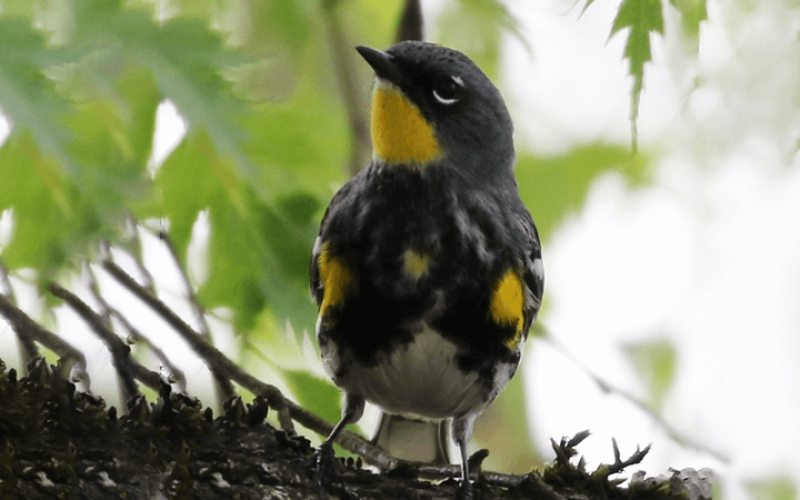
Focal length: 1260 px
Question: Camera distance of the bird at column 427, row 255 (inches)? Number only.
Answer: 11.9

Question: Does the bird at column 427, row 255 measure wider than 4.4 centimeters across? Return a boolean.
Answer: true

